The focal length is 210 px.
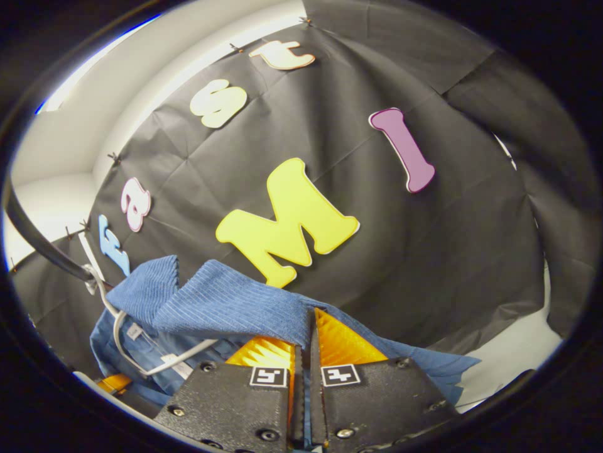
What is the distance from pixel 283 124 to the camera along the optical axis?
1.721 feet

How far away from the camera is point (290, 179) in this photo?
0.519 meters

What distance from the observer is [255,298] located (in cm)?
12.3

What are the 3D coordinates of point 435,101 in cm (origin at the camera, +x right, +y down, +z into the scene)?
(44.4, -47.6, 42.4)

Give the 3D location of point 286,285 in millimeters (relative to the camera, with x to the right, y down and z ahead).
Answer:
(-45, 193, 558)

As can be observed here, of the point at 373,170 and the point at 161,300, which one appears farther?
the point at 373,170

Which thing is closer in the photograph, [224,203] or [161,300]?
[161,300]

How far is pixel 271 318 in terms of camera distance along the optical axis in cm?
10.6

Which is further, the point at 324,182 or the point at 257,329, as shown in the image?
the point at 324,182

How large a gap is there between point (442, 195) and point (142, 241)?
107.0 centimetres

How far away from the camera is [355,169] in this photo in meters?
0.506

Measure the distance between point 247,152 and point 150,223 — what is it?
1.499ft

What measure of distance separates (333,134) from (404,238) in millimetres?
389

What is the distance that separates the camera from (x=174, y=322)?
9.8cm

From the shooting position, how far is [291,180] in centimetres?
51.8

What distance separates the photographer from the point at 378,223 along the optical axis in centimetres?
51.6

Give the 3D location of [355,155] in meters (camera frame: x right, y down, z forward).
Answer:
(0.146, -0.219, 0.503)

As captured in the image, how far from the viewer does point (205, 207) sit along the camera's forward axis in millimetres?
566

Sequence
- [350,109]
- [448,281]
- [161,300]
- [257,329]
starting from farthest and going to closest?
[448,281]
[350,109]
[161,300]
[257,329]

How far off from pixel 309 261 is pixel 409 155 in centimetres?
45.0

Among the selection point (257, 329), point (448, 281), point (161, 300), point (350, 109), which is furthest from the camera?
point (448, 281)

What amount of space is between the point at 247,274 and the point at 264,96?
650 mm

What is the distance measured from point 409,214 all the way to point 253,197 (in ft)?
1.466
